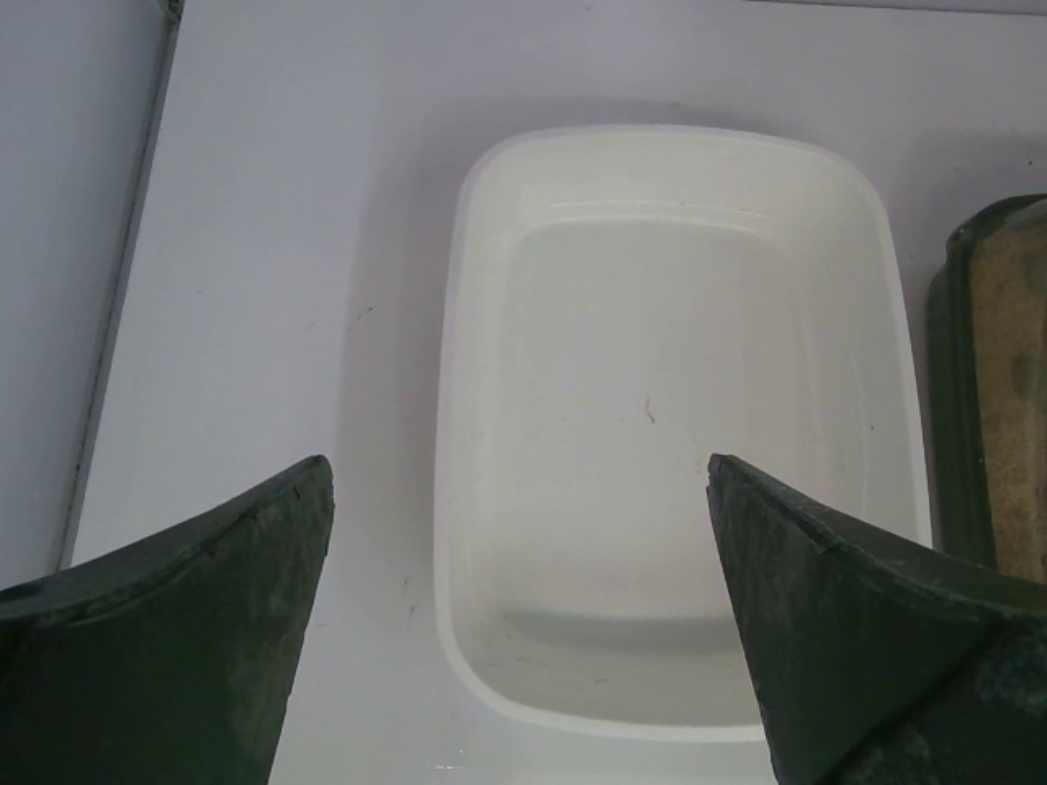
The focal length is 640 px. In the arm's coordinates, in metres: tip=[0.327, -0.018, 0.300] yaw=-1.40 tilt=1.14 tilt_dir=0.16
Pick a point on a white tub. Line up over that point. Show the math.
White tub: at (679, 426)
Going straight down, the gripper lands at: (516, 534)
Error right in the picture: about 0.113 m
Error up in the picture: about 0.073 m
Picture right, in the arm's axes = (cos(yaw), sin(yaw)) = (cos(-1.40), sin(-1.40)) = (0.170, -0.985)
Picture up, in the arm's axes = (-sin(yaw), cos(yaw)) = (0.985, 0.170)
Move = error right * picture right + error up * picture up = 0.113 * (0.170, -0.985) + 0.073 * (0.985, 0.170) = (0.091, -0.099) m
Goal = tip + move = (0.327, -0.018) + (0.091, -0.099) = (0.418, -0.117) m
Distance to move = sqrt(0.091^2 + (-0.099)^2) = 0.134 m
Already lined up (within 0.02 m)? 0.134 >= 0.02, so no
